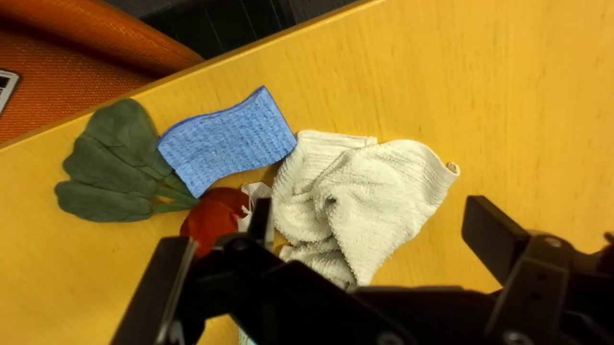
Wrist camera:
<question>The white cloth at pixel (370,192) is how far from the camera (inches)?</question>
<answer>That's 13.7 inches.</answer>
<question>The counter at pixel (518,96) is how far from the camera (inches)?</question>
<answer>That's 14.5 inches.</answer>
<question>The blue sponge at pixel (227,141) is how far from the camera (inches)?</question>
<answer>That's 12.3 inches.</answer>
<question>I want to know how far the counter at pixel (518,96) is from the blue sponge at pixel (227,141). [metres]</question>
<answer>Roughly 0.302 metres in a straight line.</answer>
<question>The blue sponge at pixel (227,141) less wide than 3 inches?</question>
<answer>Yes</answer>
